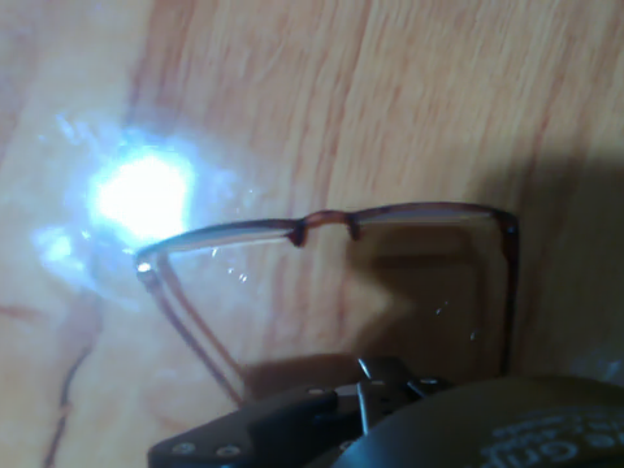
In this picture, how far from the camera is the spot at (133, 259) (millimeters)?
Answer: 216 millimeters.
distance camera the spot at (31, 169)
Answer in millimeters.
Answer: 211 millimeters.
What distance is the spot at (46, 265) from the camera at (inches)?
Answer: 8 inches.
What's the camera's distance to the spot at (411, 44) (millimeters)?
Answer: 227 millimeters.
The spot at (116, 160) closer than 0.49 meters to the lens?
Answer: Yep.
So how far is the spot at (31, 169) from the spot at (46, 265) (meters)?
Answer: 0.04 meters.
